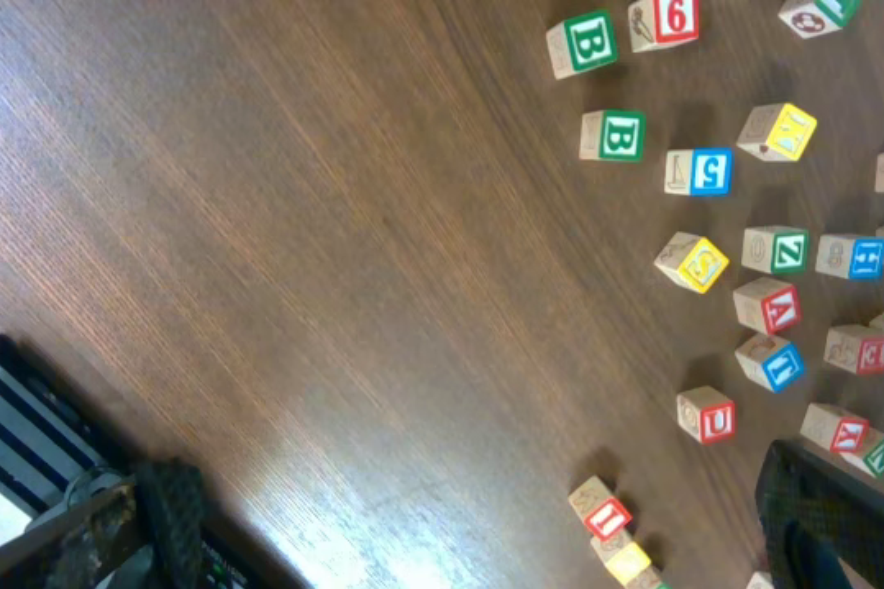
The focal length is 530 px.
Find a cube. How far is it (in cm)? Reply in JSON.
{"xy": [689, 261], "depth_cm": 37.1}
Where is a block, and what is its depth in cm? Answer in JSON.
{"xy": [781, 125], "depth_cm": 36.0}
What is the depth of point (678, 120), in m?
0.376
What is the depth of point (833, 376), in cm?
46.0
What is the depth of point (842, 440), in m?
0.438
